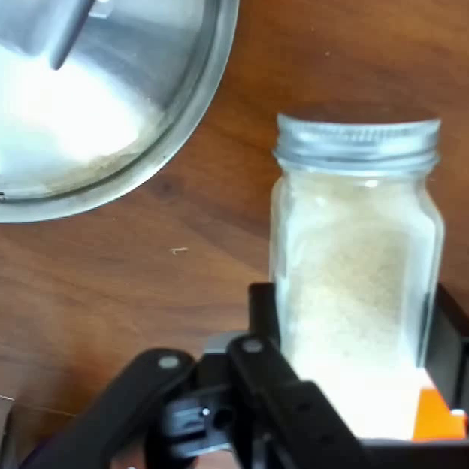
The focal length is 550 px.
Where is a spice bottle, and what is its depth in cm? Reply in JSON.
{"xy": [355, 219], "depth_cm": 14.0}
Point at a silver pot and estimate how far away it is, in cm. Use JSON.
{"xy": [1, 96], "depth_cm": 22.3}
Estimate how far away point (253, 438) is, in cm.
10.7
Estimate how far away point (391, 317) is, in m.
0.15
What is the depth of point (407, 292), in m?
0.15
